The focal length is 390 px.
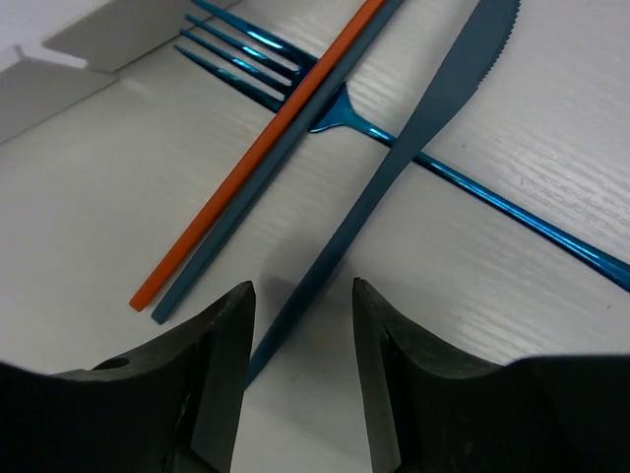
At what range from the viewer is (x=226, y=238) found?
15.8cm

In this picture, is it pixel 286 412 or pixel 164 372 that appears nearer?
pixel 164 372

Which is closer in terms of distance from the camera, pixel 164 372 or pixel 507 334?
pixel 164 372

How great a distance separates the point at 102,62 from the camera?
0.134 meters

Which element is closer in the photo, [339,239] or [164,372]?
[164,372]

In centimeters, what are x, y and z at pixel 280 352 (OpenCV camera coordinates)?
(-1.6, 4.9, 16.7)

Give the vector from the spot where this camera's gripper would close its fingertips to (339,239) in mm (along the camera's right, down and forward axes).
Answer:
(14, -19, 0)

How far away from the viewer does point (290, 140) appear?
141 mm

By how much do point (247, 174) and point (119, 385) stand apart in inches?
4.16

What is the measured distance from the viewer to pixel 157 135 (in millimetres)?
152

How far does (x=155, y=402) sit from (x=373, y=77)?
11.8 cm

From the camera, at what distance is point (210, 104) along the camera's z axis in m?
0.146

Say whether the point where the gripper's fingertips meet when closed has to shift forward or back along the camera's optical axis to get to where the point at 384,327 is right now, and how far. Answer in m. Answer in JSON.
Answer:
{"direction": "back", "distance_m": 0.054}

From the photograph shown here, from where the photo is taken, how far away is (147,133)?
6.01 inches

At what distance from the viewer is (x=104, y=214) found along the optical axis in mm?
165

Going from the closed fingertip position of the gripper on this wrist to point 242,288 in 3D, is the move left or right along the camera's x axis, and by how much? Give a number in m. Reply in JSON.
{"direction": "left", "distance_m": 0.021}

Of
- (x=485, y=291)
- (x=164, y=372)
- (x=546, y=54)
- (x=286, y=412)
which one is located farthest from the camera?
(x=286, y=412)

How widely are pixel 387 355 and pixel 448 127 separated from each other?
3.40 inches

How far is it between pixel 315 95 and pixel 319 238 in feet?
0.173

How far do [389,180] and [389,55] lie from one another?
0.042m

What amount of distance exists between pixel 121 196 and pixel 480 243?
0.144 meters

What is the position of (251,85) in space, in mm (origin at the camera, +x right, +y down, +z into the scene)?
(-24, -56, 140)

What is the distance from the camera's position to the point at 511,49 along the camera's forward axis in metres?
0.124

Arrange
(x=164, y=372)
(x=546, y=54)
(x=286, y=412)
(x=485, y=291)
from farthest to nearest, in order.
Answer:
(x=286, y=412), (x=485, y=291), (x=546, y=54), (x=164, y=372)

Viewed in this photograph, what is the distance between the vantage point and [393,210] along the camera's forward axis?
0.144 meters

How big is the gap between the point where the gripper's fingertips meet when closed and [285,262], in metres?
0.014

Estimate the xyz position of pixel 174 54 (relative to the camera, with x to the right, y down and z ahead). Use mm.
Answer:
(-53, -68, 143)
